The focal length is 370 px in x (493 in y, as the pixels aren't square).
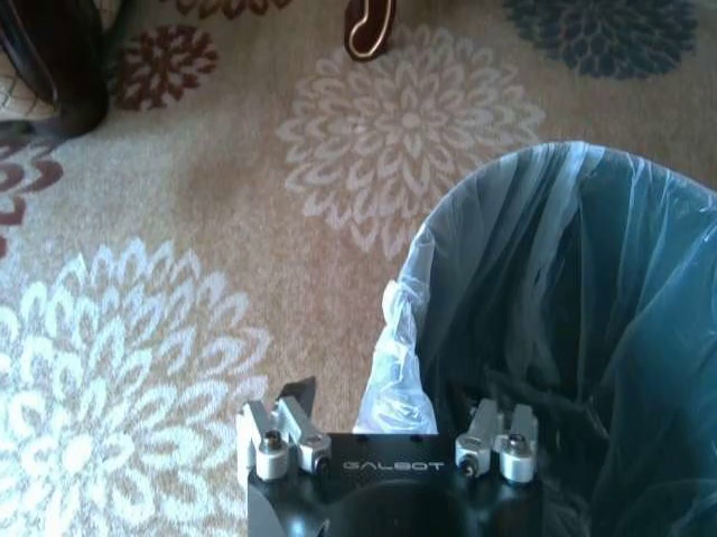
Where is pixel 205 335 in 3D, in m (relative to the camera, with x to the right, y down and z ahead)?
(-0.210, 0.065, 0.490)

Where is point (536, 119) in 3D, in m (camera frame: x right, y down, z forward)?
(0.312, -0.204, 0.649)

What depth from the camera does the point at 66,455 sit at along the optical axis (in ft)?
1.409

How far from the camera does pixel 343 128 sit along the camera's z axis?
2.144ft

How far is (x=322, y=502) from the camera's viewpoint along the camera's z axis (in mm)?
115

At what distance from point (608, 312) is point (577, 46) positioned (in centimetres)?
67.6

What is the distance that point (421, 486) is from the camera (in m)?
0.116

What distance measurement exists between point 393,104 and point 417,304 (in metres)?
0.556

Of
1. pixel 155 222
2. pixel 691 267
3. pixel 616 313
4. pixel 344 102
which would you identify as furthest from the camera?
pixel 344 102

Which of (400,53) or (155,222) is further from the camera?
(400,53)

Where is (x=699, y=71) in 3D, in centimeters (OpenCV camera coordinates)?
(64.2, -28.4, 68.9)

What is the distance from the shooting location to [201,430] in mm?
441

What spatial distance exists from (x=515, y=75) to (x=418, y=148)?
0.810 ft

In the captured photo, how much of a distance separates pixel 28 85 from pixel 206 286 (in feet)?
1.193

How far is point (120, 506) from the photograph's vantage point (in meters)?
0.406

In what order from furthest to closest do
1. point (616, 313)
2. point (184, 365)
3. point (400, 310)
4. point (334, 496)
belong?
point (184, 365) → point (616, 313) → point (400, 310) → point (334, 496)

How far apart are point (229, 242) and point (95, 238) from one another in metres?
0.208

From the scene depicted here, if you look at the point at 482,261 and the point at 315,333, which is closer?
the point at 482,261

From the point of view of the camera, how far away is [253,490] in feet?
0.394

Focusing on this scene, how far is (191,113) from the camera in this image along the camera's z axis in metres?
0.683

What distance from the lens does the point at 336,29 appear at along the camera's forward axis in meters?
0.794

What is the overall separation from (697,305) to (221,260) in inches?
20.54
